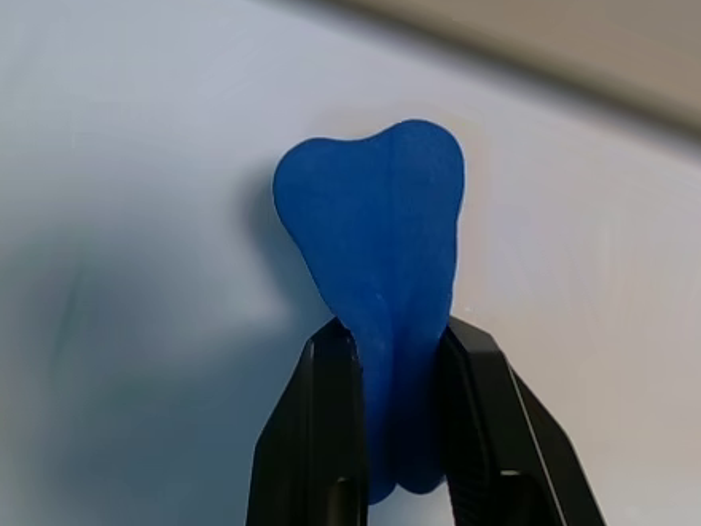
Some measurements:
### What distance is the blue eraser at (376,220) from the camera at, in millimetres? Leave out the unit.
119

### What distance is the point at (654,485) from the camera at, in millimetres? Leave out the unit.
145

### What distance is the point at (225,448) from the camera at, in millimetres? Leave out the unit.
169

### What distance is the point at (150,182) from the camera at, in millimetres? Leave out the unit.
179

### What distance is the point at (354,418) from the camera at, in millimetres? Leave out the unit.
89

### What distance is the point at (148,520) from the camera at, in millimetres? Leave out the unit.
172

